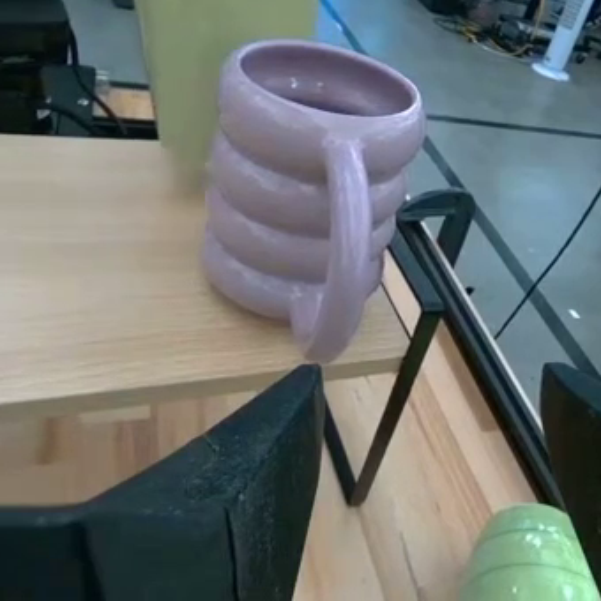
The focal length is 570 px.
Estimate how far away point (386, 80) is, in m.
0.25
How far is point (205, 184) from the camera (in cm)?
33.5
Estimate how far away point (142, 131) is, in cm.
58.1
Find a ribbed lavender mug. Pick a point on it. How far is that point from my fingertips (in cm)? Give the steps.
Where the fingertips would meet: pixel (441, 381), depth ≈ 10.9 cm
Ribbed lavender mug: pixel (315, 144), depth ≈ 20.1 cm
Forward = object depth − fingertip depth = 20.1 − 10.9 = 9.2 cm
Right of the fingertips ≈ -3.5 cm
Down from the fingertips ≈ -6.7 cm
Total distance = √(forward² + right² + down²) = √(9.2² + (-3.5)² + (-6.7)²) = 11.9 cm
